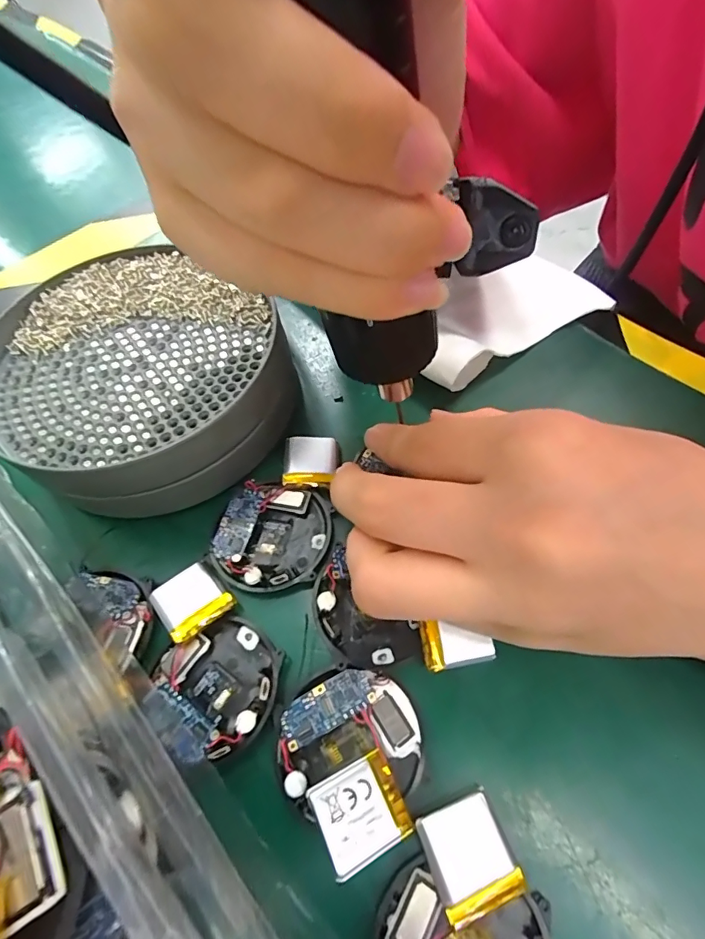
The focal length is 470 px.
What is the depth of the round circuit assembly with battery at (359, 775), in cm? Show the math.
Endpoints: (347, 667), (347, 881)
Physical span: about 6.0 cm
Span in pixels = 881 - 667 = 214 px
Distance from the camera = focal length * physical span / span in pixels = 470 * 6.0 / 214 = 13.2 cm
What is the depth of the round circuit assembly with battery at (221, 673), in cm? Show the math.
Endpoints: (197, 563), (197, 762)
Physical span: about 6.3 cm
Span in pixels = 762 - 563 = 199 px
Distance from the camera = focal length * physical span / span in pixels = 470 * 6.3 / 199 = 14.9 cm
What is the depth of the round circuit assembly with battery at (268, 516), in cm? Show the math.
Endpoints: (287, 438), (286, 589)
Physical span: about 5.7 cm
Span in pixels = sqrt((287 - 286)^2 + (589 - 438)^2) = 151 px
Distance from the camera = focal length * physical span / span in pixels = 470 * 5.7 / 151 = 17.7 cm
